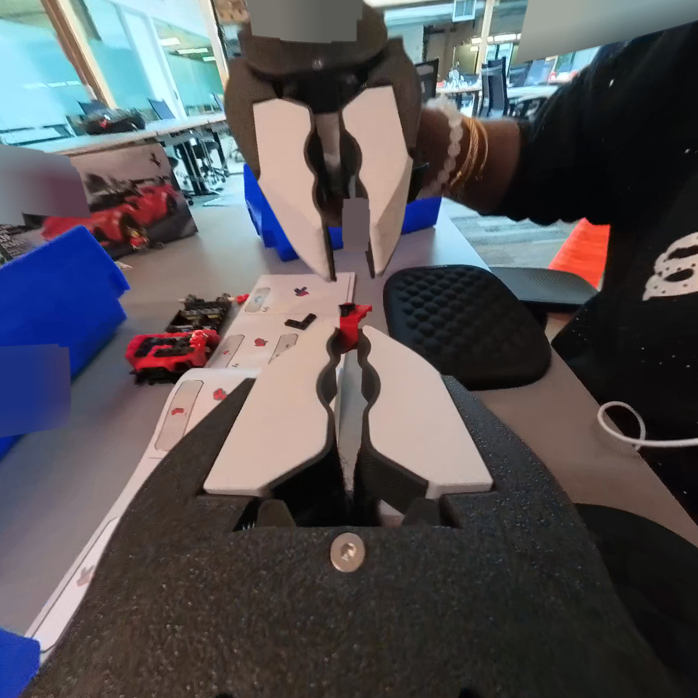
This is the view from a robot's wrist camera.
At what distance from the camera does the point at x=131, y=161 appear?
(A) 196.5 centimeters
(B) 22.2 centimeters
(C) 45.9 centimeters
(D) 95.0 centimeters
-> C
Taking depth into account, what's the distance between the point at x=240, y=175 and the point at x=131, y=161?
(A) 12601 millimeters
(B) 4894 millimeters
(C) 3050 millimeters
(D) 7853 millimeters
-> B
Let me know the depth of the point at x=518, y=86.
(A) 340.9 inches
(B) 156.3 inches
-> B
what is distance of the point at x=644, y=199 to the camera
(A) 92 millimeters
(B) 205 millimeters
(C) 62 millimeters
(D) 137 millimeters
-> B
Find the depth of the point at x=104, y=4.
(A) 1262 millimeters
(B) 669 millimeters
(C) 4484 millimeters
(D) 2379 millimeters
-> C
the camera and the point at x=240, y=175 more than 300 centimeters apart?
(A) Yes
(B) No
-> A
